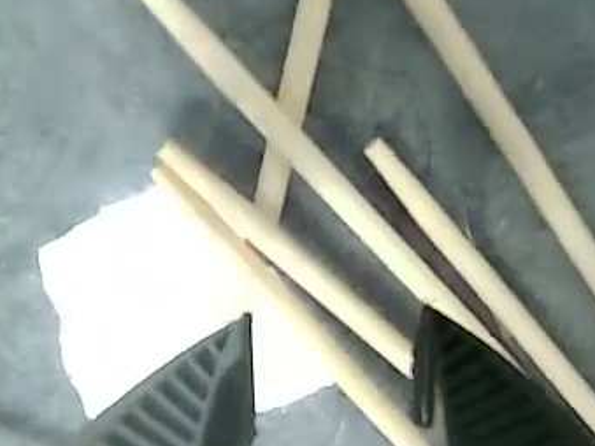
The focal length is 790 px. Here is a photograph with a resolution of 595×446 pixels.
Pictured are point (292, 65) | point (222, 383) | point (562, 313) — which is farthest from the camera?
point (562, 313)

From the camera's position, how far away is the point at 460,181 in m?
0.151

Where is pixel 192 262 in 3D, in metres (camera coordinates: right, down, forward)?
(-0.021, 0.008, 0.158)

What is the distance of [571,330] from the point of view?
16.5cm

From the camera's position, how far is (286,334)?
6.47 inches

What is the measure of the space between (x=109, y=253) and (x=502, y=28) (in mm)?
86

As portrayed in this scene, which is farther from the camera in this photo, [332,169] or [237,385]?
[332,169]

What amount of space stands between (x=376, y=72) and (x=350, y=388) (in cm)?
6.7

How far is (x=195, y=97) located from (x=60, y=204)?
0.035 m

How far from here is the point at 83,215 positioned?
156 mm

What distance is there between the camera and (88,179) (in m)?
0.153

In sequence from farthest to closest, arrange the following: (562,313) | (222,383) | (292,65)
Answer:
(562,313), (292,65), (222,383)

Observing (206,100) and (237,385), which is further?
(206,100)

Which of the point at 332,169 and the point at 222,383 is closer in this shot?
the point at 222,383

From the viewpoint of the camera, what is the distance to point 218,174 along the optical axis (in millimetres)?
152

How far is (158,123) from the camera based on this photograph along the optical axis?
0.148m

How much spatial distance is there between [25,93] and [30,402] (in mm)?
69

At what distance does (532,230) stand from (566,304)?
0.062ft

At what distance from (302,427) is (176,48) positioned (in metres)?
0.086

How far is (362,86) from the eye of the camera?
0.472 feet

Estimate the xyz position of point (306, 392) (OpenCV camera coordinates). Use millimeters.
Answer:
(2, 36, 170)

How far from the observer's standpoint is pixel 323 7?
0.451ft

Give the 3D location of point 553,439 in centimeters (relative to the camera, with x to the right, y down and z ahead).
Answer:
(3.1, 2.6, 9.7)
